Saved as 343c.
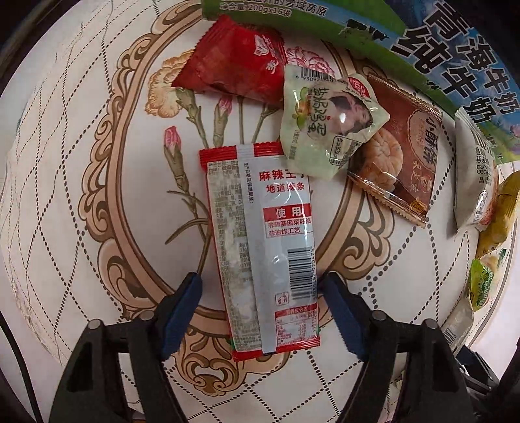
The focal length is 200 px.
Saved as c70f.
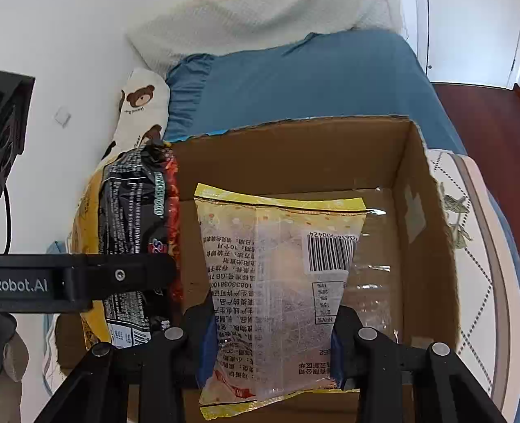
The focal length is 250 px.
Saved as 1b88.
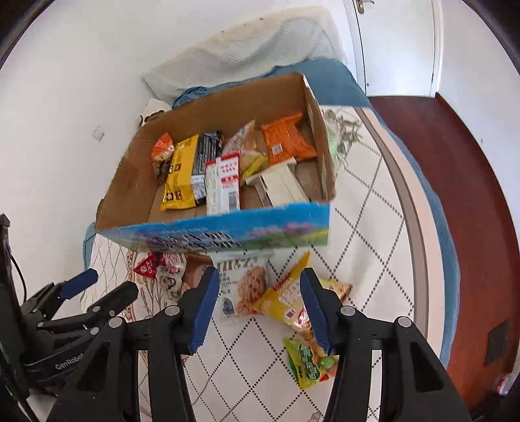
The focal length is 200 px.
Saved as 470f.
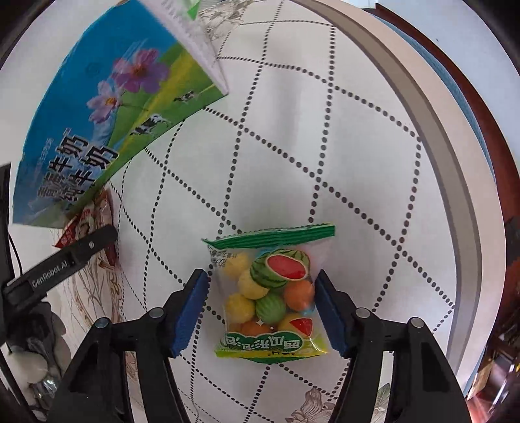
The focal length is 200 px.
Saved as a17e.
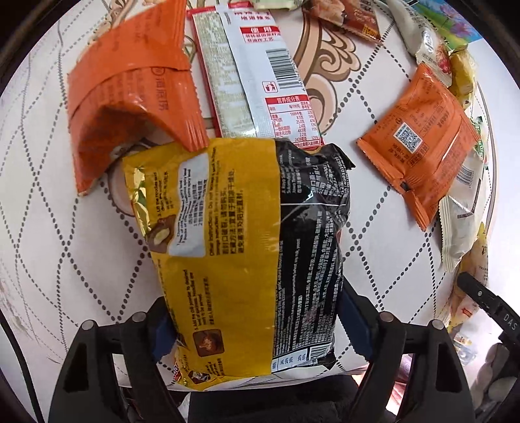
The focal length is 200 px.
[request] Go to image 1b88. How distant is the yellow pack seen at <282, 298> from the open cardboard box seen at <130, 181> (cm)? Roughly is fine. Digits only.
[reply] 33
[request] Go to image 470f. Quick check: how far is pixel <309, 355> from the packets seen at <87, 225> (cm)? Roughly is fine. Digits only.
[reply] 28
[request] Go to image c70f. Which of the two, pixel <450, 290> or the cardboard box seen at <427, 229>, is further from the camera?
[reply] cardboard box seen at <427, 229>
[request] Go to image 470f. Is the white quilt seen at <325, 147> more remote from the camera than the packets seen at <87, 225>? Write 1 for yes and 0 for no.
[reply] 0
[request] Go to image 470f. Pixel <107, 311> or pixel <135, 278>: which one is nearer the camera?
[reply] pixel <135, 278>
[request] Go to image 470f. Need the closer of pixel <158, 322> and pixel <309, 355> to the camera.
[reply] pixel <158, 322>
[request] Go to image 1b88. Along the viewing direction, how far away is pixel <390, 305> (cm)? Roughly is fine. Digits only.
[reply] 18
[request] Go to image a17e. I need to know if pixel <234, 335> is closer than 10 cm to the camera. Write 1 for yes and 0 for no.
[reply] 1
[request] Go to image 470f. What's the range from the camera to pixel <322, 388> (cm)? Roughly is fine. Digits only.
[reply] 11
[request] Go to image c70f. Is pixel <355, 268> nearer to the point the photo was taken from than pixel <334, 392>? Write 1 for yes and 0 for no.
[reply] 0
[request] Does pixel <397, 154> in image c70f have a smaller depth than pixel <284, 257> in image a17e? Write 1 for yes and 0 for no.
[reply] 0
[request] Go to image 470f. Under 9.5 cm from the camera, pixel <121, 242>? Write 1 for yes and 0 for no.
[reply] 0
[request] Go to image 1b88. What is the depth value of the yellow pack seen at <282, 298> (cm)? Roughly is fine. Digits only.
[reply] 19
